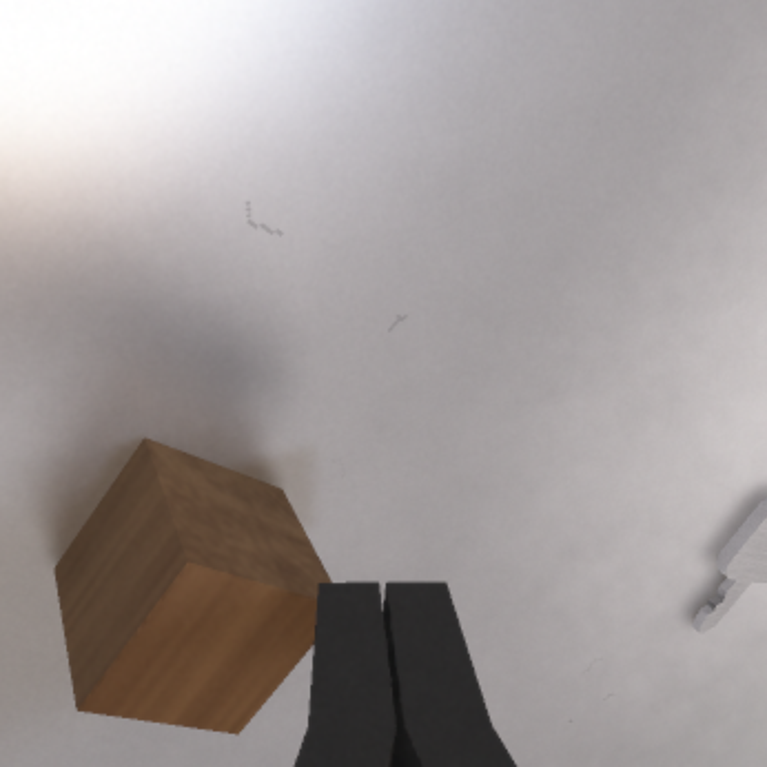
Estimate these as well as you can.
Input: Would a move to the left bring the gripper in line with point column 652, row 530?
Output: No
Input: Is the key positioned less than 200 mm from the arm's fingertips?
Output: Yes
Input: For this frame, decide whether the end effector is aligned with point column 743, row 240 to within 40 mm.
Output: No
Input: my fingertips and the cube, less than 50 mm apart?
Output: Yes
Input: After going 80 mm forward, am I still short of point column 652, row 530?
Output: No
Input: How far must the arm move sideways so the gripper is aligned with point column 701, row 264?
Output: 65 mm to the right
